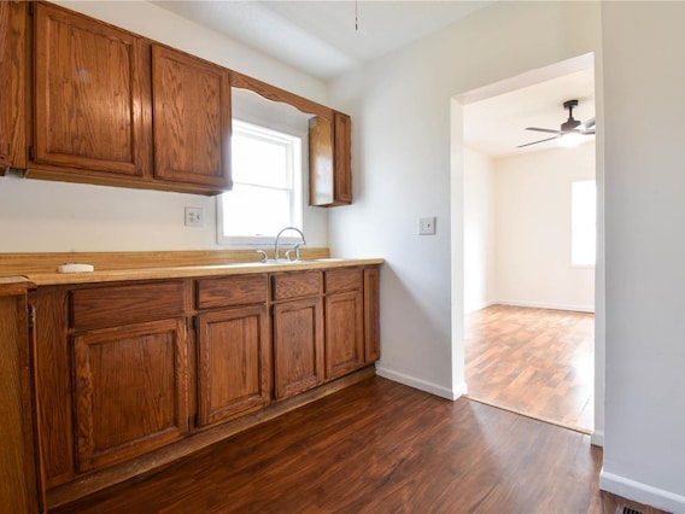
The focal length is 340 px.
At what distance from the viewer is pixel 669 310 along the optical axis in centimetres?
138

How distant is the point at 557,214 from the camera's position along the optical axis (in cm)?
557

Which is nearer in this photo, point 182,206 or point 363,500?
point 363,500

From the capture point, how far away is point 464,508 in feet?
4.44

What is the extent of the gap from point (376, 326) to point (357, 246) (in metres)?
0.68

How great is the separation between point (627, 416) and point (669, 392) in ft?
0.59

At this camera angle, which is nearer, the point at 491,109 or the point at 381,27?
the point at 381,27

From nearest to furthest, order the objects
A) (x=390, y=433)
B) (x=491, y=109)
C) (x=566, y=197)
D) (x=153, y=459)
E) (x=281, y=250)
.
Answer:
(x=153, y=459) < (x=390, y=433) < (x=281, y=250) < (x=491, y=109) < (x=566, y=197)

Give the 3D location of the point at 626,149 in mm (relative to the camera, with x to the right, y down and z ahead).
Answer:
(1149, -439, 1451)

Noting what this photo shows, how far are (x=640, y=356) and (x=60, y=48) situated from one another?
110 inches

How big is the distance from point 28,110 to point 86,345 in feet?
3.41

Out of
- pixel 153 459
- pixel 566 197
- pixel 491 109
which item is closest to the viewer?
pixel 153 459

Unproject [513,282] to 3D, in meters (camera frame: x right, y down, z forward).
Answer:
(2.91, 0.44, 6.03)

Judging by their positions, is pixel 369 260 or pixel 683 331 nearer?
pixel 683 331

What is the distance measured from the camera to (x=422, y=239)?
2.50m

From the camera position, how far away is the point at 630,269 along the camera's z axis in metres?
1.45

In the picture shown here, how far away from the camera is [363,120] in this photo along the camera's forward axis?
284 centimetres

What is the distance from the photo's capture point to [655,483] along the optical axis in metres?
1.41

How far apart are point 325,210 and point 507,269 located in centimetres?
428

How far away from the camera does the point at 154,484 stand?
57.7 inches

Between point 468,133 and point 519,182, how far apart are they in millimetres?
1788

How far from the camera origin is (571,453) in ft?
5.72

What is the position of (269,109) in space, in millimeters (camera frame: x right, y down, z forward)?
(-574, -1152, 2637)
